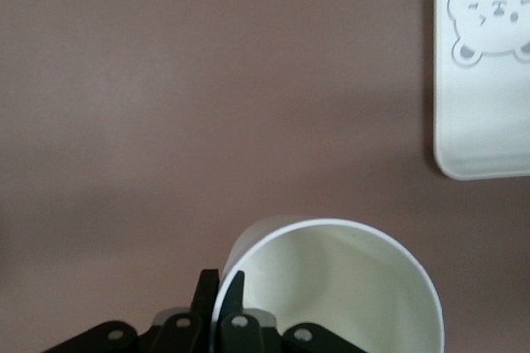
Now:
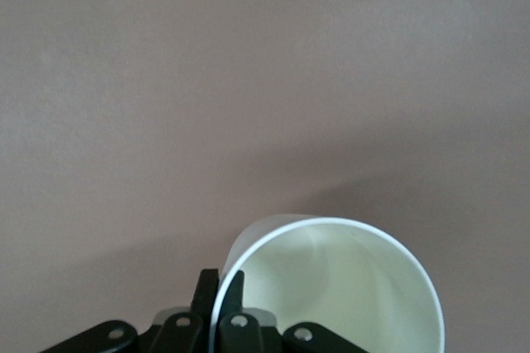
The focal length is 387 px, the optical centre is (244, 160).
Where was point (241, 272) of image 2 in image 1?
on the gripper
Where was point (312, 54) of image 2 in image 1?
[254, 214]
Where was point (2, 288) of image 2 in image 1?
[22, 335]
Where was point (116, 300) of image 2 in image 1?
out of view
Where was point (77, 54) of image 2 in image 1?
[85, 193]
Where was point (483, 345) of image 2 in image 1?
out of view
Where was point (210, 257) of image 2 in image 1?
hidden
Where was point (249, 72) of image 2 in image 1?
[205, 221]
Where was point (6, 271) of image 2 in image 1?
[26, 325]
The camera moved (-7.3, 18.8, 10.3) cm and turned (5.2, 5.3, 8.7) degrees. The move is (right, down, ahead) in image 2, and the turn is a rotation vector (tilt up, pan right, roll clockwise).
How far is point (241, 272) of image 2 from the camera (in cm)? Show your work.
Match in image 1: it moves with the camera, so can't triangulate
Depth by eye ≈ 15.6 cm
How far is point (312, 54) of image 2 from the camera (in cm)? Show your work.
Match in image 1: (254, 214)
Lens distortion: small
Corrected for the turn = (254, 214) rotated by (-5.2, -5.3, -8.7) degrees = (229, 251)
Disparity in y = 251 - 54 = 197 px
Pixels from centre = 251 - 160 = 91 px
Depth = (focal length × move down - pixels from centre × move ahead) / disparity = (387 × 18.8 - 91 × 10.3) / 197 = (7275.6 - 937.3) / 197 = 6338.3 / 197 = 32.2 cm
